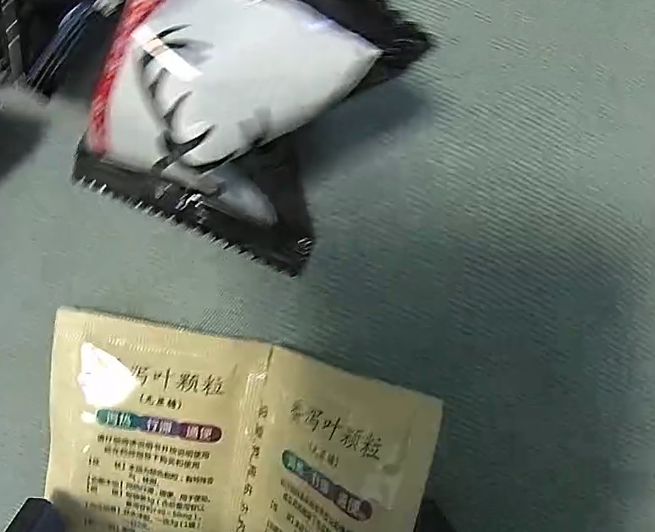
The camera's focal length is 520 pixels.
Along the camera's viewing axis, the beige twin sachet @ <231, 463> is 9 cm out.
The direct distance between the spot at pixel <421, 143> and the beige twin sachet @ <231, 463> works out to 7 cm.
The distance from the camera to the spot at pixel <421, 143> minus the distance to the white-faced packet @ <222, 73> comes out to 3 cm.
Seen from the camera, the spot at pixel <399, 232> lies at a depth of 10 cm.
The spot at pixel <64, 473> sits 9 cm from the camera.
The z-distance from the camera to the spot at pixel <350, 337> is 10 cm.
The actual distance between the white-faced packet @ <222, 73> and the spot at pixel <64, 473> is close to 8 cm.
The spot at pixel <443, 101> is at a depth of 10 cm.
